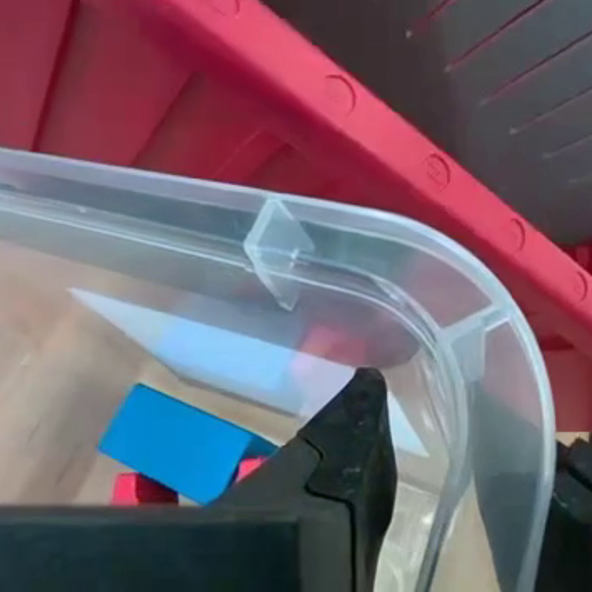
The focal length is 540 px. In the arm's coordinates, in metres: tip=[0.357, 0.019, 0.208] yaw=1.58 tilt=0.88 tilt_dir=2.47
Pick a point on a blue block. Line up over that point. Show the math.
Blue block: pixel (167, 439)
Where the gripper would land: (156, 430)
Error right in the image ≈ 0.004 m
Error up in the image ≈ -0.004 m
Image right, in the arm's axes = (cos(yaw), sin(yaw)) = (cos(1.58), sin(1.58)) = (-0.009, 1.000)
Image up, in the arm's axes = (-sin(yaw), cos(yaw)) = (-1.000, -0.009)
Move = error right * image right + error up * image up = 0.004 * (-0.009, 1.000) + (-0.004) * (-1.000, -0.009) = (0.004, 0.004) m
Target = tip + move = (0.357, 0.019) + (0.004, 0.004) = (0.361, 0.023) m
Distance to move = sqrt(0.004^2 + 0.004^2) = 0.006 m
Lined up before moving (within 0.02 m)? 0.006 < 0.02, so yes
